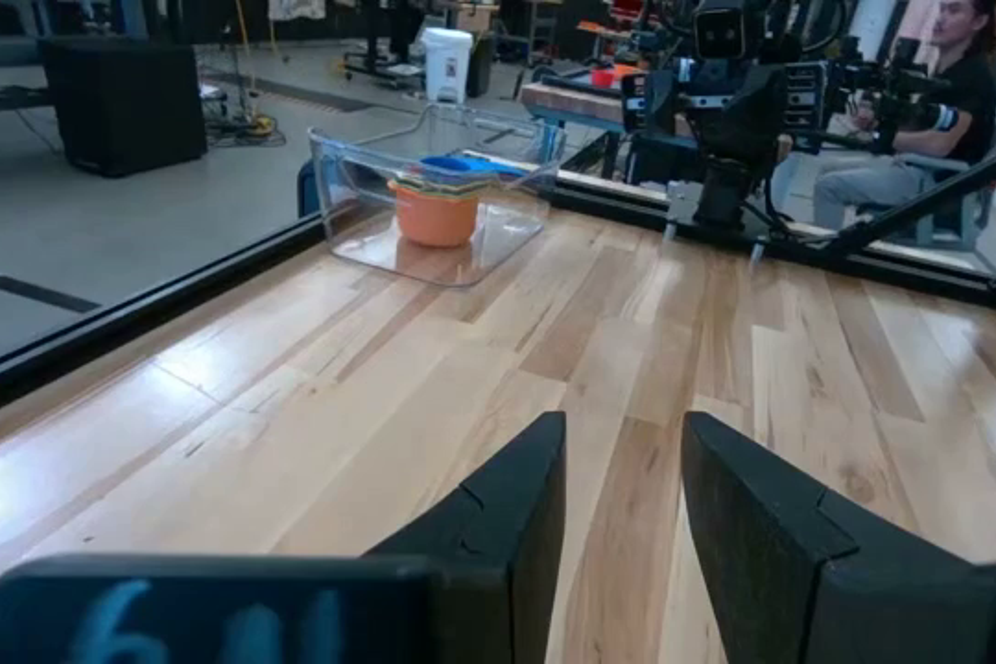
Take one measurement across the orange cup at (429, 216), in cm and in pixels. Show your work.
Physical size ≈ 7.1 cm
Endpoints: (397, 212), (475, 223)
Size in pixels = √((475 − 397)² + (223 − 212)²) = 79 px
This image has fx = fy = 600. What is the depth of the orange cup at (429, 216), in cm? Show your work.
Depth = focal length × physical size ÷ size in pixels = 600 × 7.1 ÷ 79 = 53.9 cm
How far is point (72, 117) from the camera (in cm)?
269.4
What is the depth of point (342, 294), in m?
0.48
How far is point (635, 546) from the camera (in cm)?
30.6
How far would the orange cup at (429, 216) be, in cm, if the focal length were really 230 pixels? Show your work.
Depth = focal length × physical size ÷ size in pixels = 230 × 7.1 ÷ 79 = 20.7 cm
